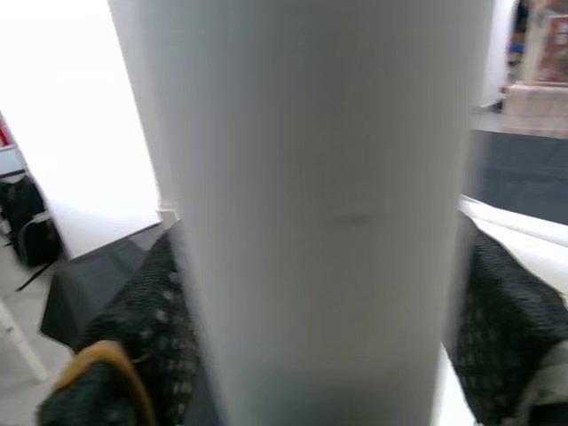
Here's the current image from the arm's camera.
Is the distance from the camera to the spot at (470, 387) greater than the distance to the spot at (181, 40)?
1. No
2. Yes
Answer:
2. Yes
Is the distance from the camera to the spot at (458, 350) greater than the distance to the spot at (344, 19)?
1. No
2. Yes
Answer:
2. Yes
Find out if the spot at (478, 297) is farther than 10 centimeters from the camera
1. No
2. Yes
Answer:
1. No
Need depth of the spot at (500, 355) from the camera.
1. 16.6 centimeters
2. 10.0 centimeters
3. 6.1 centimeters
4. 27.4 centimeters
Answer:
3. 6.1 centimeters
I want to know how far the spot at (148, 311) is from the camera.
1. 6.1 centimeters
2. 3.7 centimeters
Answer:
1. 6.1 centimeters
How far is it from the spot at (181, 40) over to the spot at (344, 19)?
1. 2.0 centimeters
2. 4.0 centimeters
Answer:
1. 2.0 centimeters
